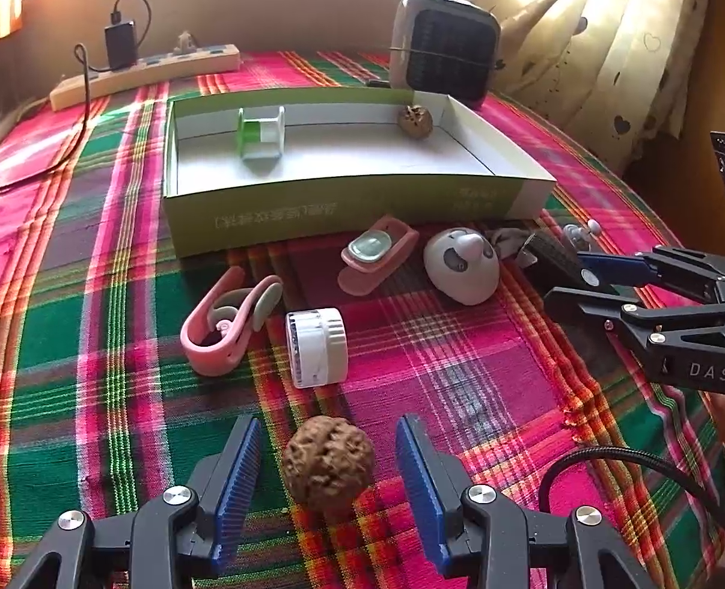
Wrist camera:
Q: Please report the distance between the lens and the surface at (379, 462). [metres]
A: roughly 0.122 metres
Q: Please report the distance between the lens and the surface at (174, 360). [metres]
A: roughly 0.133 metres
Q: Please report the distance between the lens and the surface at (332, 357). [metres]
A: roughly 0.121 metres
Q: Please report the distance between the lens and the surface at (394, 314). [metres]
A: roughly 0.168 metres
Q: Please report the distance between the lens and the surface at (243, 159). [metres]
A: roughly 0.236 metres
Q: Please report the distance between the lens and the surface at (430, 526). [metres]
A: roughly 0.071 metres
